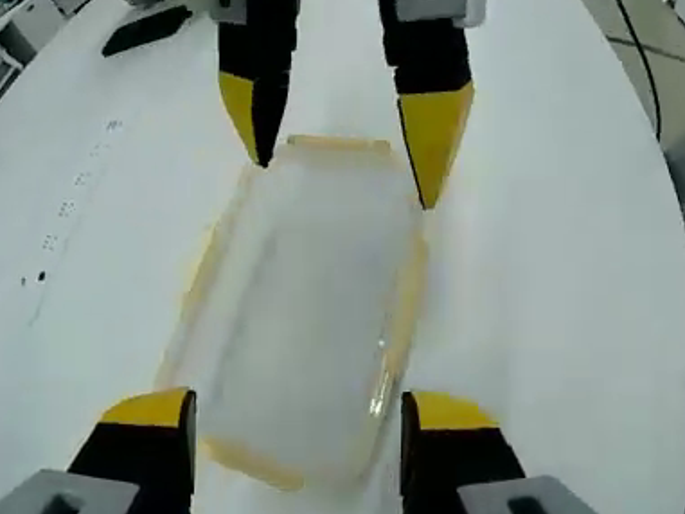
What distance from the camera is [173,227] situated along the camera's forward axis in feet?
0.96

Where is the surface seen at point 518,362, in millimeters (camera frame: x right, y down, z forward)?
(108, 65, 209)

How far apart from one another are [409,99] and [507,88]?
25.5 cm

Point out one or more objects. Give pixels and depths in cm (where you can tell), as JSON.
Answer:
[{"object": "white table", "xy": [558, 313], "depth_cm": 21.6}, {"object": "clear plastic container", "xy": [302, 313]}]

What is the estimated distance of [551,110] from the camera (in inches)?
11.29

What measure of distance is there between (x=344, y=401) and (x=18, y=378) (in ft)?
0.99

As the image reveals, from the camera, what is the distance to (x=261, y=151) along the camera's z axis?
0.545 ft

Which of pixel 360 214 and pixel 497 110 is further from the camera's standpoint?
pixel 497 110

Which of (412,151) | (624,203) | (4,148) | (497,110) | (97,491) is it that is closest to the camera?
(97,491)

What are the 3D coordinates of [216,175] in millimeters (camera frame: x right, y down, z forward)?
(-108, -70, 310)

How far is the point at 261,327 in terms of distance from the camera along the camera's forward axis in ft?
0.80

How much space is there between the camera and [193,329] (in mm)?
250

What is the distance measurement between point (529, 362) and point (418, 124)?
0.548 ft

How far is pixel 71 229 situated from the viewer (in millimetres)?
316

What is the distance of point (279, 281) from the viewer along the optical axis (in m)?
0.26

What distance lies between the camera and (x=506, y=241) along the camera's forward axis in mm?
244

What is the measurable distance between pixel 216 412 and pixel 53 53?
0.90 metres

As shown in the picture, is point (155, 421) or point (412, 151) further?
point (412, 151)
